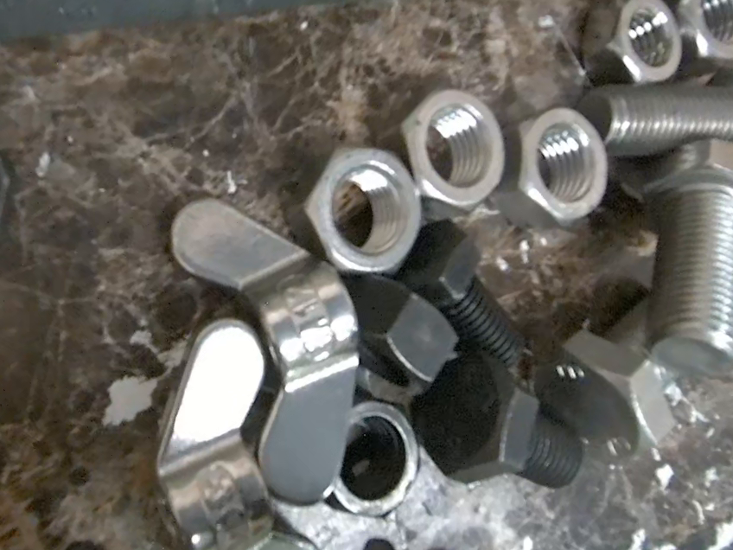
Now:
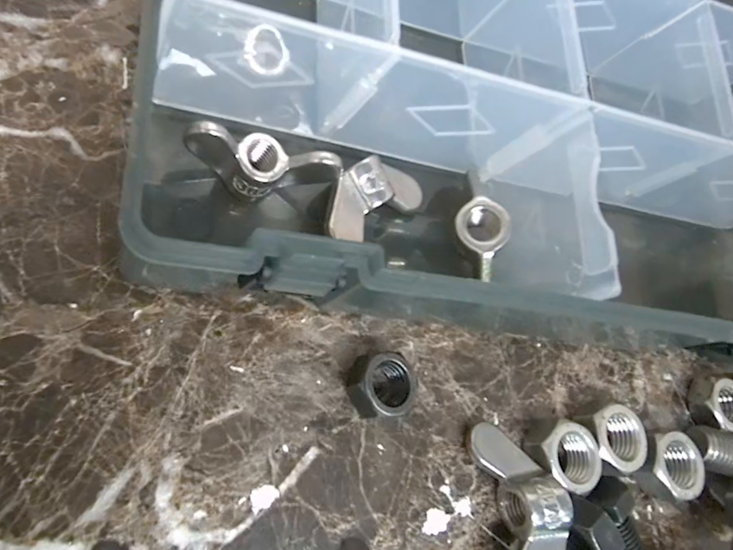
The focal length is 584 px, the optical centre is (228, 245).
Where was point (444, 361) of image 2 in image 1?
[109, 104]
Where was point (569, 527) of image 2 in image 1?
[355, 345]
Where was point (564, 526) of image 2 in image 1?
[343, 346]
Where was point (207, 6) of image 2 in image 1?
out of view
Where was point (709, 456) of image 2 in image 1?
[613, 133]
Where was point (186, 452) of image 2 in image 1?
out of view
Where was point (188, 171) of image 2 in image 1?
out of view
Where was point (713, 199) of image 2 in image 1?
out of view
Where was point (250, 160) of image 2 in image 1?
out of view
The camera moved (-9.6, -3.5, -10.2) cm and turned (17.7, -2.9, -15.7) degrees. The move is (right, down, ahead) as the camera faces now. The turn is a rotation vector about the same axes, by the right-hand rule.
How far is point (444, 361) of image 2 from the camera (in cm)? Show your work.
Same point in image 1: (109, 104)
Lens distortion: small, but non-square pixels can throw off triangulation
Estimated depth ≈ 22.1 cm
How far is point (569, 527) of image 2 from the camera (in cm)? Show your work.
Same point in image 1: (355, 345)
Lens distortion: small, but non-square pixels can throw off triangulation
Estimated depth ≈ 19.7 cm
